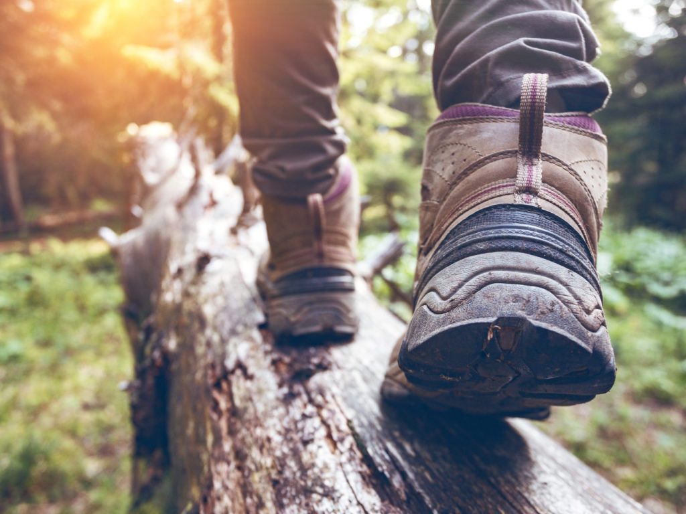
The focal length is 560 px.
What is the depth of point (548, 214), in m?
0.247
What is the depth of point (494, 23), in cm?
27.2
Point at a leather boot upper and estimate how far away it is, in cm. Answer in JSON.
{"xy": [513, 166], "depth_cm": 25.5}
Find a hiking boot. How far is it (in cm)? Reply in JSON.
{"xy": [508, 263], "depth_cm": 23.4}
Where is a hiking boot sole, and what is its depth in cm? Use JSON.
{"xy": [509, 336], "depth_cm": 22.0}
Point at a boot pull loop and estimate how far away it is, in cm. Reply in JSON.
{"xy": [531, 139], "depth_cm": 25.0}
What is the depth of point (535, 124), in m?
0.248
